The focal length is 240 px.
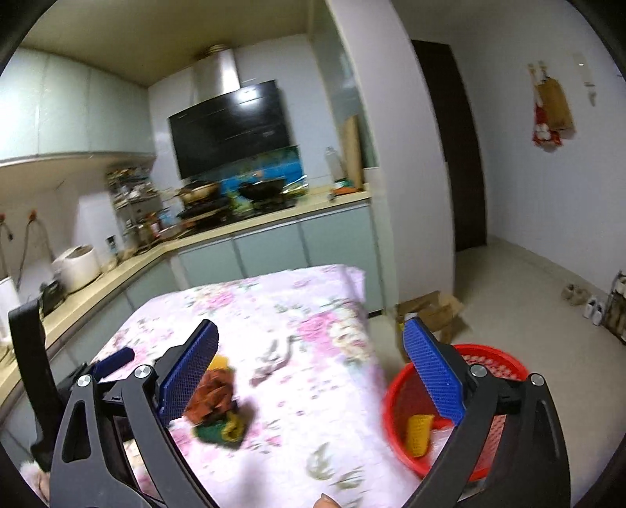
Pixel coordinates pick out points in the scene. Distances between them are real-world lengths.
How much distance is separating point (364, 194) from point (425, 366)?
117.0cm

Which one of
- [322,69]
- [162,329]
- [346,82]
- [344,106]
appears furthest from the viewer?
[322,69]

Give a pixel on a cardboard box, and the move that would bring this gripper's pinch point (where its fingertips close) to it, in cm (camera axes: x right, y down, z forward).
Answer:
(434,308), offset (58.2, 20.9, 88.0)

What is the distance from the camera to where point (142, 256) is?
3.610ft

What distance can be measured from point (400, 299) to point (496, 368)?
2.885 feet

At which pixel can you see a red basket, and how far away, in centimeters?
(415, 394), 28.4 centimeters

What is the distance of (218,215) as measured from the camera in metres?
1.395

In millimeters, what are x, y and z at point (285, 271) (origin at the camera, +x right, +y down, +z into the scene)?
(-69, 40, 660)

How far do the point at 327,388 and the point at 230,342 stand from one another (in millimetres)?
219

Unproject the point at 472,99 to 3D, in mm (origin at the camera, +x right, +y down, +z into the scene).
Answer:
(1452, -1410, 1440)

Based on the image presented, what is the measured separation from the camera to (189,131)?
54.62 inches

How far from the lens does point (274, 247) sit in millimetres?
1250

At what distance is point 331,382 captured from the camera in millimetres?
273

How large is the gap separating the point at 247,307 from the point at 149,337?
263 mm

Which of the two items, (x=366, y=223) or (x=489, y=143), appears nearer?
(x=366, y=223)

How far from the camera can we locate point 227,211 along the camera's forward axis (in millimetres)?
1582

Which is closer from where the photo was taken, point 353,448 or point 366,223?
point 353,448

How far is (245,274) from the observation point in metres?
1.288

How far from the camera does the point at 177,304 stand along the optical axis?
0.596 m
